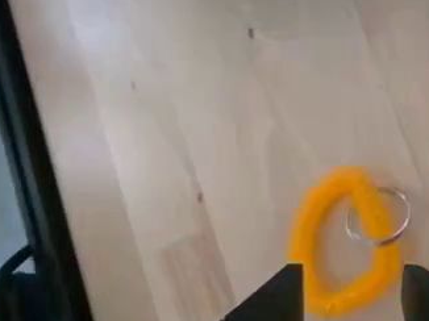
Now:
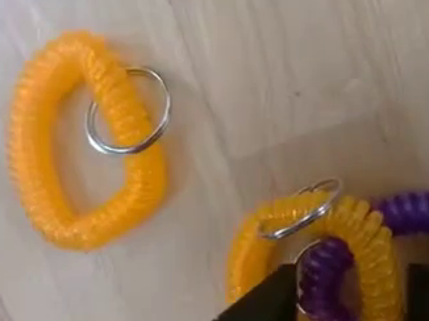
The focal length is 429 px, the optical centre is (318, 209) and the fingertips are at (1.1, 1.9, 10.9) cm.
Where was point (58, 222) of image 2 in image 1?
[313, 296]
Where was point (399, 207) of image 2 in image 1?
out of view
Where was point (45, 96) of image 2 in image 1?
[316, 208]
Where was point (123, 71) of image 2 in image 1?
[376, 190]
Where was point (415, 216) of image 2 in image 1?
out of view
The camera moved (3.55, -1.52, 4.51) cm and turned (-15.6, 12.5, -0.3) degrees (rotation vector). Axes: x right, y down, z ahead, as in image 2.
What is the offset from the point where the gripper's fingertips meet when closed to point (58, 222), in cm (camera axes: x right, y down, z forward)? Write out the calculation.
In image 1: (313, 296)
Lens distortion: small
With the camera's turn undone = (313, 296) rotated by (15.6, -12.5, 0.3) degrees = (218, 178)
Shift in x = 218 - 58 = 160 px
Pixels from centre = 218 - 318 = -100 px
Depth = (focal length · move right - pixels from centre · move ahead) / shift = (429 · 3.55 - (-100) · 4.51) / 160 = (1522.95 - (-451)) / 160 = 1973.95 / 160 = 12.3 cm
Right of the camera = (x - centre x) · depth / focal length = (58 - 318) · 12.3 / 429 = -7.5 cm
Down from the camera = (y - centre y) · depth / focal length = (222 - 209) · 12.3 / 429 = 0.4 cm
Offset = (right, down, depth) - fingertips = (-7.5, 0.4, 12.3) - (1.1, 1.9, 10.9) = (-8.6, -1.5, 1.4) cm
Between the fingers? no
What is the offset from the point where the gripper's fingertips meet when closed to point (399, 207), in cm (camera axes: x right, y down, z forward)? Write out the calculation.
In image 1: out of view, so can't triangulate
Estimated depth ≈ 9.8 cm
Right of the camera = (x - centre x) · depth / focal length = (399 - 318) · 9.8 / 429 = 1.9 cm
Down from the camera = (y - centre y) · depth / focal length = (207 - 209) · 9.8 / 429 = 0.0 cm
Offset = (right, down, depth) - fingertips = (1.9, 0.0, 9.8) - (1.1, 1.9, 10.9) = (0.8, -1.9, -1.1) cm
Between the fingers? no
